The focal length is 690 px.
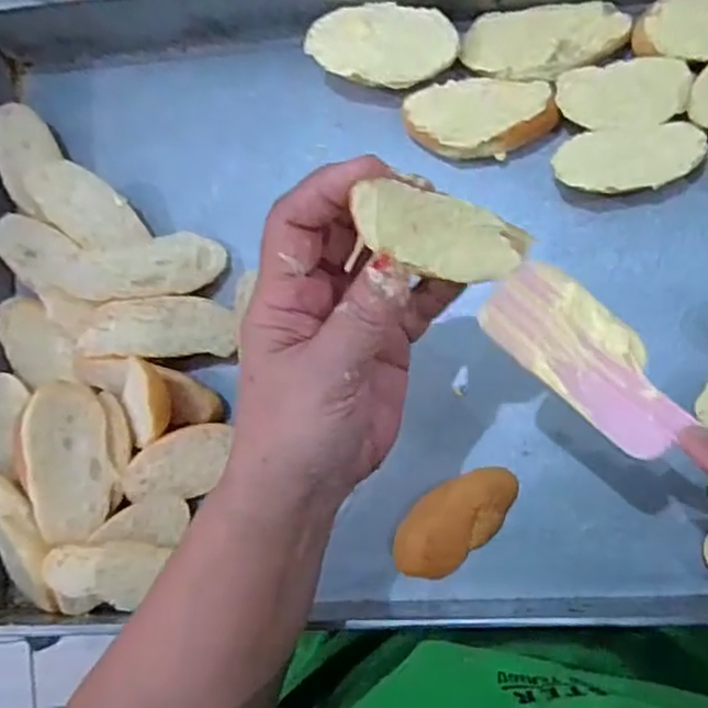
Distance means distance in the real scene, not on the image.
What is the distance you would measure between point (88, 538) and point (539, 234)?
1.043 ft

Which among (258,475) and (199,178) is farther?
(199,178)

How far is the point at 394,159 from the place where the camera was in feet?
1.445

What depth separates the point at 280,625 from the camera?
30.1cm

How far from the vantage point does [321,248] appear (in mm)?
284

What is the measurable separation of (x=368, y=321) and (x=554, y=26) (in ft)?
0.851

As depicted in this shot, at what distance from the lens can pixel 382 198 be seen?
0.861ft

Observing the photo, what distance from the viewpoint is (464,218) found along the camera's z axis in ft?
0.913

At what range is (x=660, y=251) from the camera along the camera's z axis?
0.387 m

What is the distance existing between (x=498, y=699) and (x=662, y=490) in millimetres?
174

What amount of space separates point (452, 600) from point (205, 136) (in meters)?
0.332

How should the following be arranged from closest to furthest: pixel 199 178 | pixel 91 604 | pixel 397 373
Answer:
pixel 397 373 → pixel 91 604 → pixel 199 178

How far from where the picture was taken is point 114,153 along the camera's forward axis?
1.646 ft

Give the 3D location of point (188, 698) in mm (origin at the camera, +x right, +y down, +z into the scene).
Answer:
(-64, 140, 284)

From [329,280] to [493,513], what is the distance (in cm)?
17.3

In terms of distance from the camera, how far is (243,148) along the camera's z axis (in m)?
0.479

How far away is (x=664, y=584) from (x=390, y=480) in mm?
175

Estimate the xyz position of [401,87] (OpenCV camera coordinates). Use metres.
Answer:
(0.033, -0.155, 0.430)

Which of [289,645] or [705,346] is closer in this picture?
[289,645]

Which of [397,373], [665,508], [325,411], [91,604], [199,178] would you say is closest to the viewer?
[325,411]

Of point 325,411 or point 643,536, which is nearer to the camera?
point 325,411

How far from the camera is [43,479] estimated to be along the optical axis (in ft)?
1.394

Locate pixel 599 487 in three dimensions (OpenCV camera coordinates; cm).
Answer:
(14.2, 7.7, 37.1)
